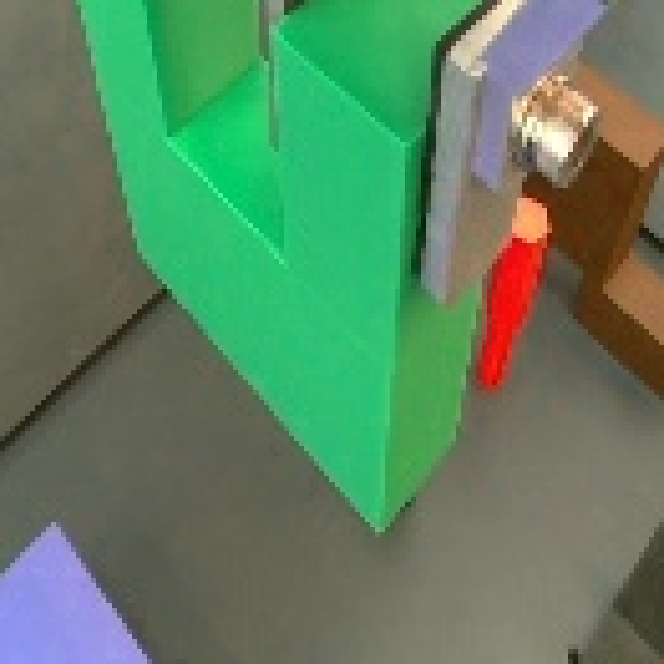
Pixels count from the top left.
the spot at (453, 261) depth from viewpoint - 137 millimeters
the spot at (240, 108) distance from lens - 199 millimeters
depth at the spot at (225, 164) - 189 millimeters
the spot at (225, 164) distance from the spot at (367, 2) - 58 millimeters
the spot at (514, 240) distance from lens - 368 millimeters
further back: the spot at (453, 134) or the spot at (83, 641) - the spot at (83, 641)
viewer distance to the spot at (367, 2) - 143 millimeters
